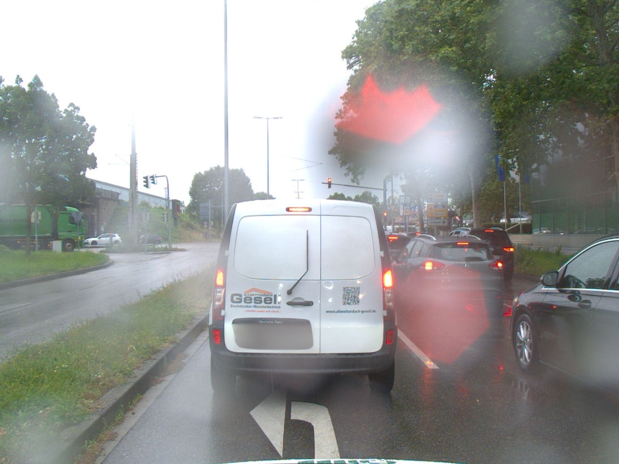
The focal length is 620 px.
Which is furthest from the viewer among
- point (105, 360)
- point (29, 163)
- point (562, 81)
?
point (29, 163)

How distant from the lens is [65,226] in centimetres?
5271

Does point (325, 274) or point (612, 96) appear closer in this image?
point (325, 274)

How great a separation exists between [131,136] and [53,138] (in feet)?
74.1

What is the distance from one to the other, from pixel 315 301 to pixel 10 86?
31639 mm

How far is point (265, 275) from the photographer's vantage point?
217 inches

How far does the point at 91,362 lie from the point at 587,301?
4760 millimetres

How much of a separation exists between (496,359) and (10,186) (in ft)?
90.6

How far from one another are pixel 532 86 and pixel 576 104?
5207mm

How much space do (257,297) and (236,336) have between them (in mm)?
376

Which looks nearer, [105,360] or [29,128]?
[105,360]

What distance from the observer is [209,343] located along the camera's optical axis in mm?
5476

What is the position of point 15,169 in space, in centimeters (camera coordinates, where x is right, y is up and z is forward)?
(-1645, 332, 3503)

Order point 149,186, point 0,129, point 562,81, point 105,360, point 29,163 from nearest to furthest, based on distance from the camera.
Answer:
point 105,360, point 562,81, point 0,129, point 29,163, point 149,186

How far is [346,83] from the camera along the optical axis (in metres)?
5.61

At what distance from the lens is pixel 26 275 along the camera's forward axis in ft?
73.6

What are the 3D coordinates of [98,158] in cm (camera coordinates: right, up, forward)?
(-1064, 354, 3162)

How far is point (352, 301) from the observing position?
17.9 ft

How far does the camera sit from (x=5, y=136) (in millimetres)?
30077

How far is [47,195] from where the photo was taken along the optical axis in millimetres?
31217

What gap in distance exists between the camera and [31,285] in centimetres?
2151

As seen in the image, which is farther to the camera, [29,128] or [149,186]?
[149,186]

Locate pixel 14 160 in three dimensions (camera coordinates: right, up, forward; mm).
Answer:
(-16303, 3780, 34708)
